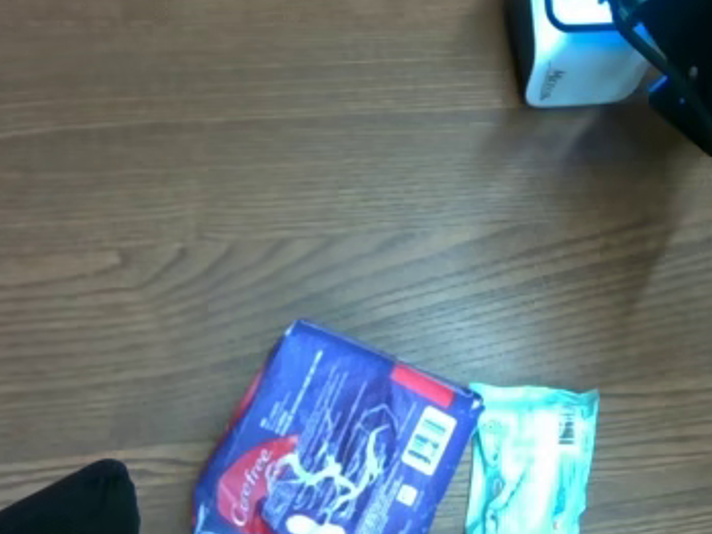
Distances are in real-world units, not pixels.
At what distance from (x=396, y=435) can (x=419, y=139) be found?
0.218 m

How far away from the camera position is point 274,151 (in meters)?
0.470

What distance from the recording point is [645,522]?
15.65 inches

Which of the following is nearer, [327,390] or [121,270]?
[327,390]

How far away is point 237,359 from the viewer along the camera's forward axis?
0.428m

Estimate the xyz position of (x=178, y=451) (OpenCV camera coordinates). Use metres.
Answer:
(-0.102, 0.108, 0.412)

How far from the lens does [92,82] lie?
1.585 feet

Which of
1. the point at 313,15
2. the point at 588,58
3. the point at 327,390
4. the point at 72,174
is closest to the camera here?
the point at 327,390

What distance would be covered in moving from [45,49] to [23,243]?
0.139m

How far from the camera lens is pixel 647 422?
416 millimetres

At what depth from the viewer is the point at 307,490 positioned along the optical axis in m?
0.345

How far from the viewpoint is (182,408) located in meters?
0.419

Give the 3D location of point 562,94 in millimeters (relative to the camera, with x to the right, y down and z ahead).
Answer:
(150, -126, 467)

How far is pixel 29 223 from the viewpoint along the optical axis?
45.3 centimetres

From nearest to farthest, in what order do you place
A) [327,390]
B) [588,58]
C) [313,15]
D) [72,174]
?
[327,390], [588,58], [72,174], [313,15]

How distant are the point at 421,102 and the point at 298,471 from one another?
0.896ft

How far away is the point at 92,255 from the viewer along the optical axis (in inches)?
17.61

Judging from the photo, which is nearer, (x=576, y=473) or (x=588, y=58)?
(x=576, y=473)

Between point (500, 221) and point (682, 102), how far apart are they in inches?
5.91

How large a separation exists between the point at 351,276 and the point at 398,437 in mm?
125

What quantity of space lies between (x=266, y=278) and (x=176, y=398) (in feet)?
0.295

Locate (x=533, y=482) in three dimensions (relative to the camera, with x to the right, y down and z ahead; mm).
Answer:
(105, 127, 380)

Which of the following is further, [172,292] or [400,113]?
[400,113]
